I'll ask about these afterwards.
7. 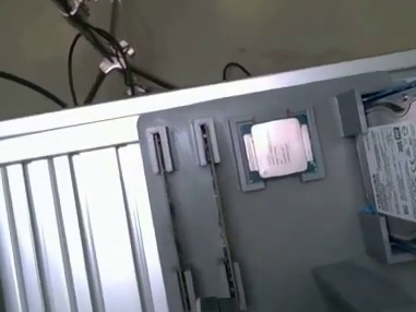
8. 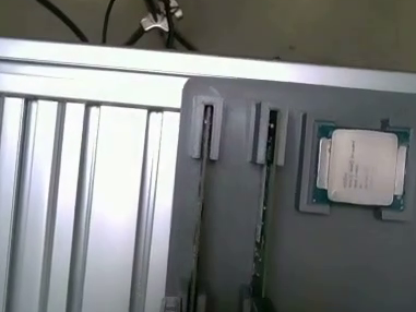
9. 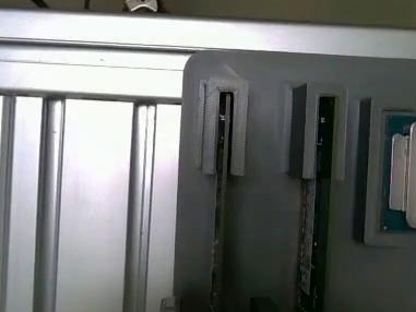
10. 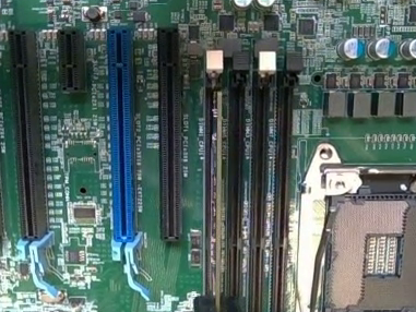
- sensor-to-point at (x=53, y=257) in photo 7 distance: 34.5 centimeters
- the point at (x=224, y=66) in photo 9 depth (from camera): 17.7 centimeters
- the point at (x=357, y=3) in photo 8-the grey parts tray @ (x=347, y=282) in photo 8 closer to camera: the grey parts tray @ (x=347, y=282) in photo 8
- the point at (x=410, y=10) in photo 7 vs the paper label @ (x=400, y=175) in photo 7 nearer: the paper label @ (x=400, y=175) in photo 7
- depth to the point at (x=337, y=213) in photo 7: 34.4 centimeters
